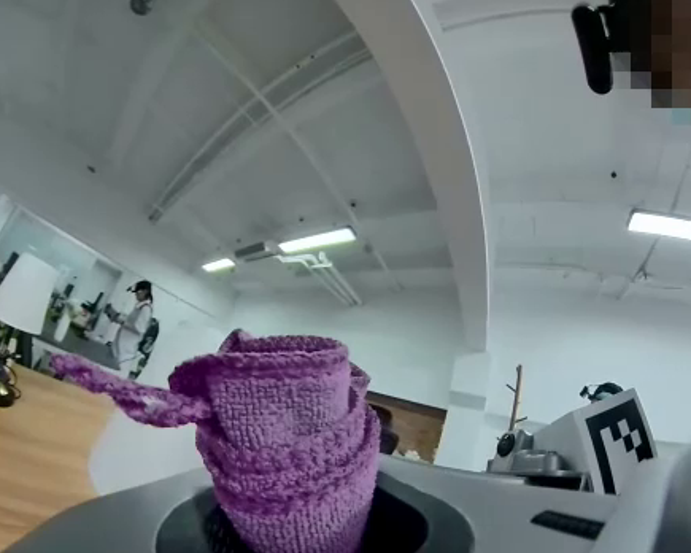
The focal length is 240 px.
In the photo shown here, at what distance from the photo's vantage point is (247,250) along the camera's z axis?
12.426ft

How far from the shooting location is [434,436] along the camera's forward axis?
256.8cm

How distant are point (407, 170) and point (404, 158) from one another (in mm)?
154

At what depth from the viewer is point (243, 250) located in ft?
12.668

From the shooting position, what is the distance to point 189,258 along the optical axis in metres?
5.508

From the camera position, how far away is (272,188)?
11.135 ft

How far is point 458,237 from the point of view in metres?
1.419

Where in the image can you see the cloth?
[286,453]

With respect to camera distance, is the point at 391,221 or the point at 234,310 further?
the point at 234,310

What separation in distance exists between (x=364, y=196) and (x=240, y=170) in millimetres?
1782

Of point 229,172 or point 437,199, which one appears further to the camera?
point 229,172

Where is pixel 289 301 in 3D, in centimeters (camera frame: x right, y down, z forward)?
(-121.2, 52.2, 514.1)

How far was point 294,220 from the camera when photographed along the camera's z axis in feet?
12.635

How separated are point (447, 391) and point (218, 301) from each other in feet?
19.385

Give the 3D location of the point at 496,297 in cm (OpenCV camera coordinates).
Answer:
(206.3, 21.9, 309.7)

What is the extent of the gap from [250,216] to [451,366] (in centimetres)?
400.1

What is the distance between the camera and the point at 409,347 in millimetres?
3397

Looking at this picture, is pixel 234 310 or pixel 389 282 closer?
pixel 389 282
